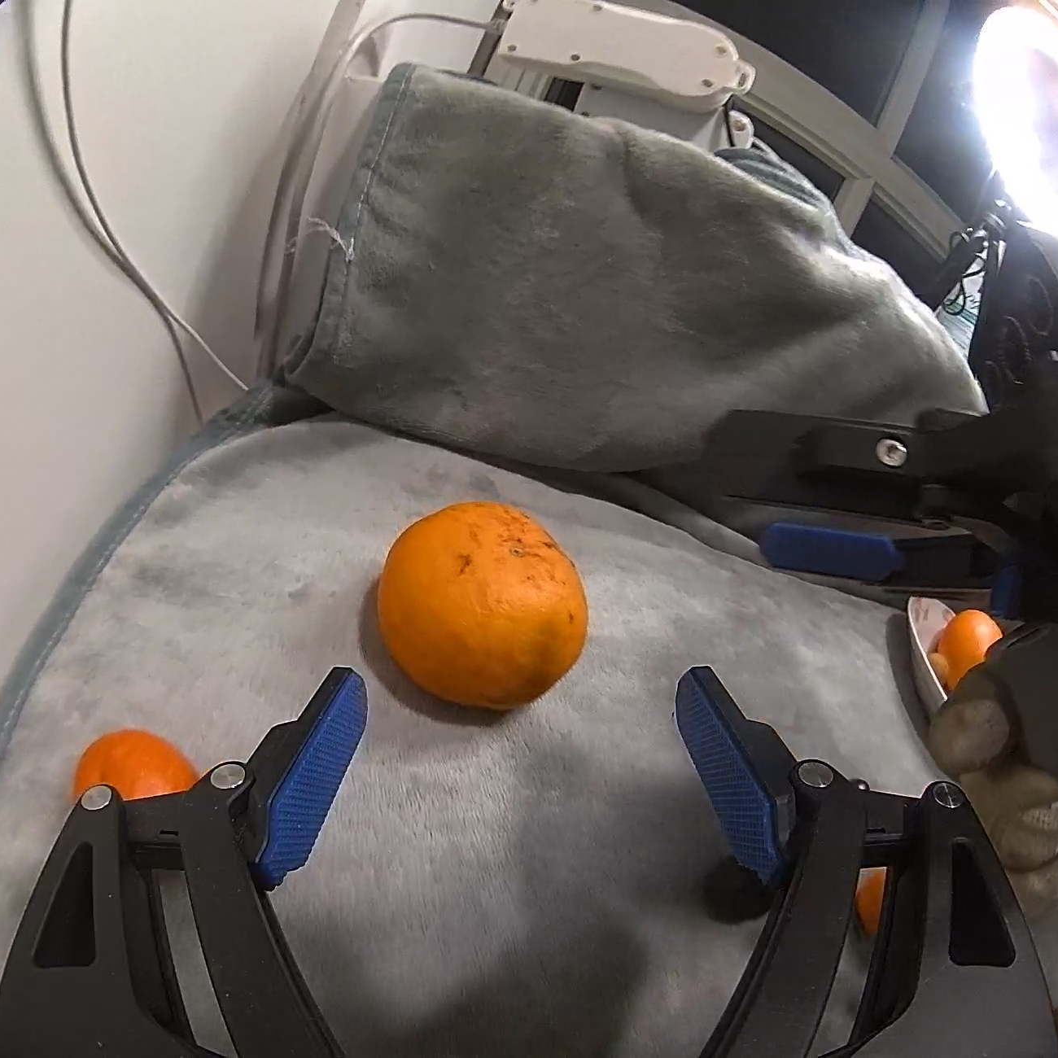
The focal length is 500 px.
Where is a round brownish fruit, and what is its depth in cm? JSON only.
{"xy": [479, 596], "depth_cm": 14.1}
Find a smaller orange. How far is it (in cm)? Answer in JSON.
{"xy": [135, 762], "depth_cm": 8.5}
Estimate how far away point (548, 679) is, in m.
0.151
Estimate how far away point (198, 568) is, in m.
0.158
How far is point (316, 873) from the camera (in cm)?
10.6
